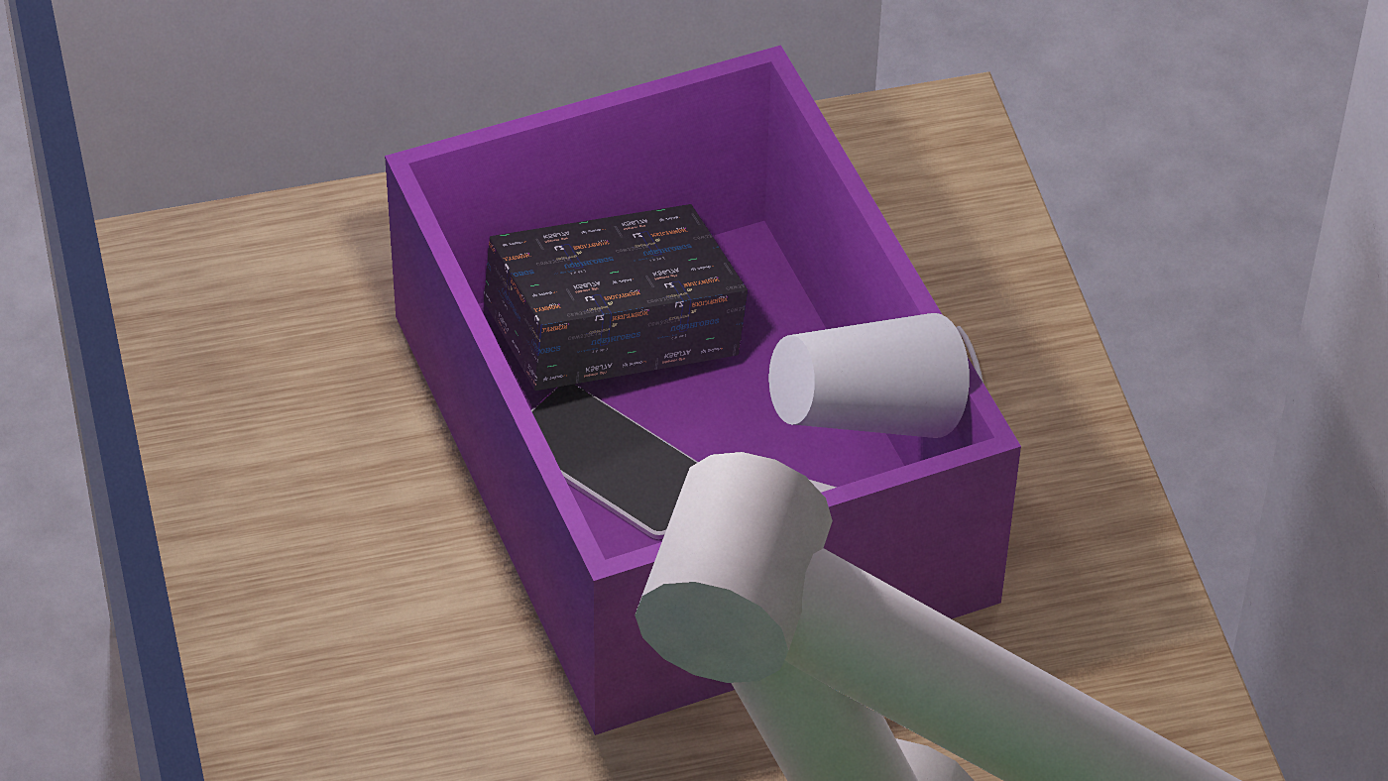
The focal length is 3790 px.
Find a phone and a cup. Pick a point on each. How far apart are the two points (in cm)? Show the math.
Phone: pixel (613, 458), depth ~ 267.3 cm
Cup: pixel (873, 377), depth ~ 247.8 cm
Gap in the image plane ~ 18.3 cm
Depth gap = 267.3 - 247.8 = 19.5 cm
Total distance = sqrt(gap in the image plane**2 + depth gap**2) = sqrt(18.3**2 + 19.5**2) = 26.7 cm
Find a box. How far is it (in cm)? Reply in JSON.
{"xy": [614, 296], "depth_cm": 266.9}
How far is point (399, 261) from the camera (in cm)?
270.0
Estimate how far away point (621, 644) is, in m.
2.468
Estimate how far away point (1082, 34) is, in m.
4.278
